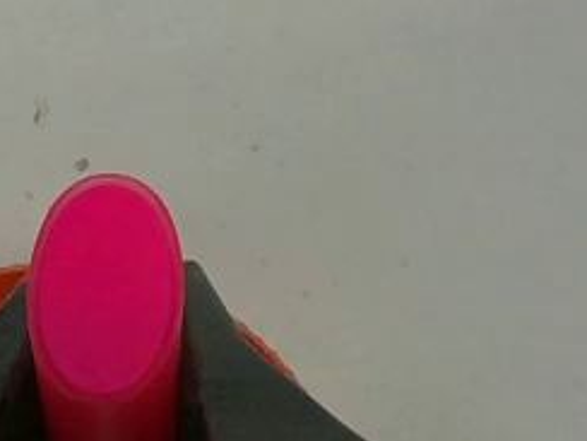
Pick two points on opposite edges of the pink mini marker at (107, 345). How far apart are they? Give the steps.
Real size ≈ 1.4 cm
Opposite edges: (32, 345), (179, 345)
Size in the image = 179 − 32 = 147 px
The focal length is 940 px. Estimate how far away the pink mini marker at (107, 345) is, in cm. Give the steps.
Depth = focal length × real size / size in the image = 940 × 1.4 / 147 = 9.0 cm
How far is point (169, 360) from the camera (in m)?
0.091
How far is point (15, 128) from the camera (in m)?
0.367
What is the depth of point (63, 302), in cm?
9.1
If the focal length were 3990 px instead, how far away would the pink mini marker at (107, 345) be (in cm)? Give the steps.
Depth = focal length × real size / size in the image = 3990 × 1.4 / 147 = 38.0 cm
